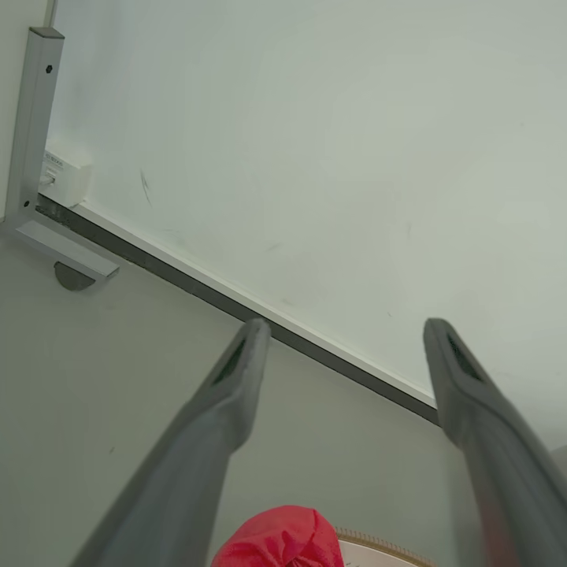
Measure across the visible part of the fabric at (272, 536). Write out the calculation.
Real size: about 11.4 cm
Opposite edges: (232, 536), (336, 536)
Size in the image = 336 - 232 = 104 px
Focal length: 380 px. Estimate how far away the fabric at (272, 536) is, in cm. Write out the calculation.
Distance = focal length * real size / size in the image = 380 * 11.4 / 104 = 41.7 cm
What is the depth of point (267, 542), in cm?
36.6
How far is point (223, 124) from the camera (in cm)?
65.4
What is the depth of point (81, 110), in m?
0.67
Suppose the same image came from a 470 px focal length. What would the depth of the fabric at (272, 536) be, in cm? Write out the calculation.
Distance = focal length * real size / size in the image = 470 * 11.4 / 104 = 51.5 cm
